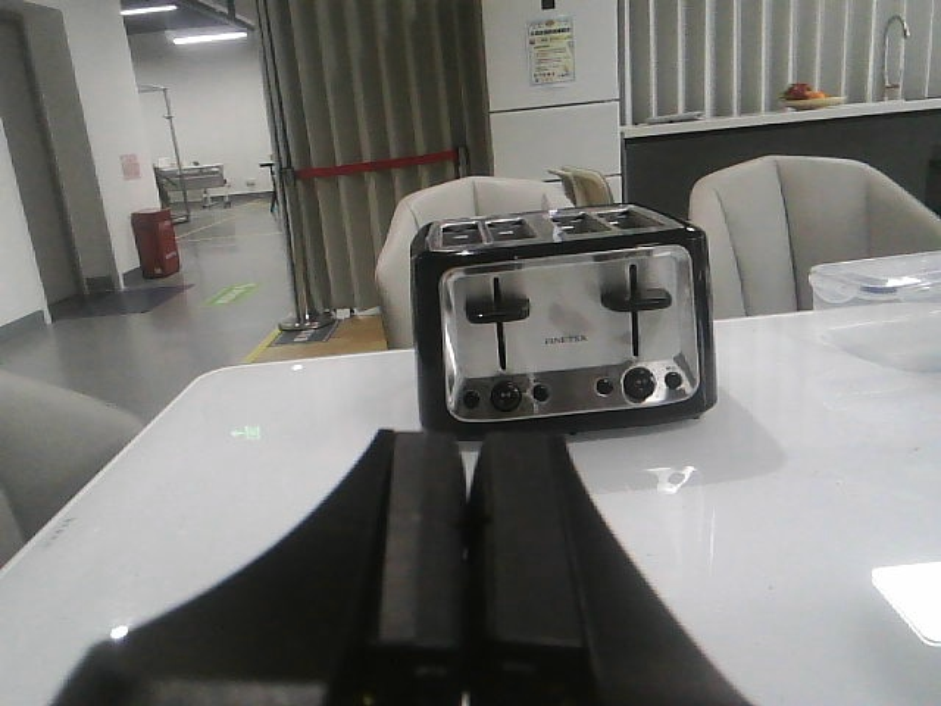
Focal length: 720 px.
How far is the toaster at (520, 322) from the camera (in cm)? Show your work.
Real span ≈ 24.4 cm
Edge pixels: (415, 330), (708, 310)
Span in the image = √((708 - 415)² + (330 - 310)²) = 294 px
Depth = focal length × real span / span in the image = 720 × 24.4 / 294 = 59.8 cm
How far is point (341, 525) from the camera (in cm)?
8.8
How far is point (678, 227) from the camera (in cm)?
59.4
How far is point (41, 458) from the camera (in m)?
0.672
